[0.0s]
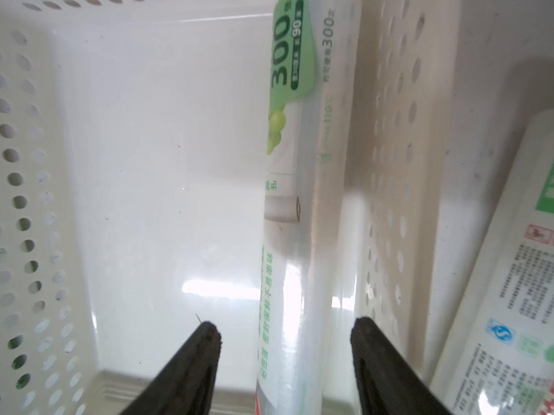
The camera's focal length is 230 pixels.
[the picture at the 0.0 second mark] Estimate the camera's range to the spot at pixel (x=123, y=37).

16.2cm.

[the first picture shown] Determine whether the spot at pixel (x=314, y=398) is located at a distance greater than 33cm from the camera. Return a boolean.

False

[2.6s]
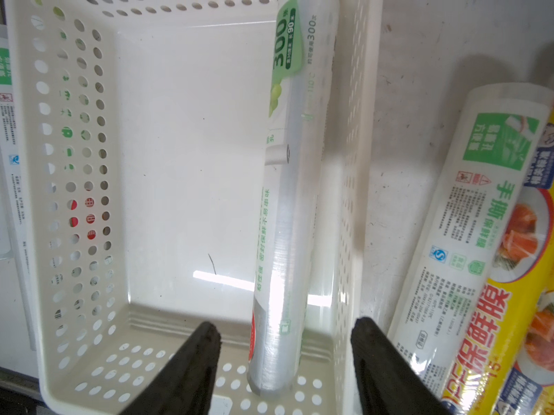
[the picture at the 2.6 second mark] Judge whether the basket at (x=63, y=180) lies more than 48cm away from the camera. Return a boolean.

False

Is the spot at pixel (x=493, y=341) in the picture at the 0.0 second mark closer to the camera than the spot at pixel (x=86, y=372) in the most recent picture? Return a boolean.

True

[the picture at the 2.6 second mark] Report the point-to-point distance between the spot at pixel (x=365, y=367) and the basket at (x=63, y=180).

26.1cm.

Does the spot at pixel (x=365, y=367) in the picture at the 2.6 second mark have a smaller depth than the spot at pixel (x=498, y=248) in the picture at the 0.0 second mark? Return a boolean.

True

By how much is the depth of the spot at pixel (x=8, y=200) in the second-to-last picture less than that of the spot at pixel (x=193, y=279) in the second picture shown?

9.5cm.

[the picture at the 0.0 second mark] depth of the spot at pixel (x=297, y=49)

11.4cm.

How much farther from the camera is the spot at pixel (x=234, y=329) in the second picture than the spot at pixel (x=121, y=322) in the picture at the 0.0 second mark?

4.6cm.

